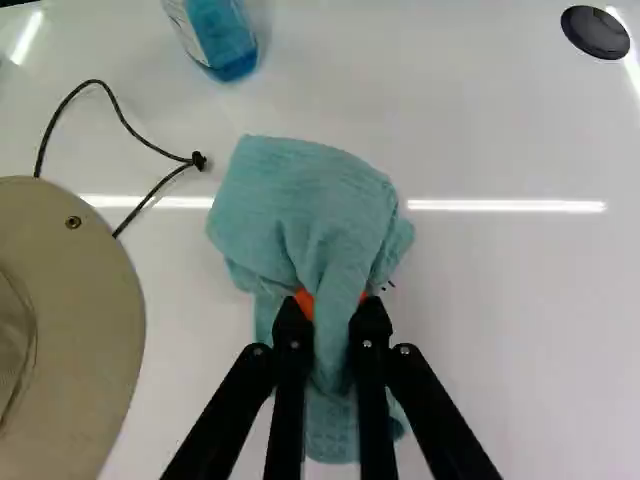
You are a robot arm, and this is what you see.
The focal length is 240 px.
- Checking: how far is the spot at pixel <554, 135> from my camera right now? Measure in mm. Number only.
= 238
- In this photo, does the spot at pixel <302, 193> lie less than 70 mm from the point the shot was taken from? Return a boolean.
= false
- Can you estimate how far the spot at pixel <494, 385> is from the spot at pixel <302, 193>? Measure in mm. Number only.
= 208
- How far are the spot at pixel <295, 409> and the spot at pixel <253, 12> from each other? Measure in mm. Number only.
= 399
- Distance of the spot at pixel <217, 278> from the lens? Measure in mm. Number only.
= 208
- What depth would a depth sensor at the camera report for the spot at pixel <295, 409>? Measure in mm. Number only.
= 96
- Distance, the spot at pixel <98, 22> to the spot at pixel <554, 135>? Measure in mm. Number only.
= 539
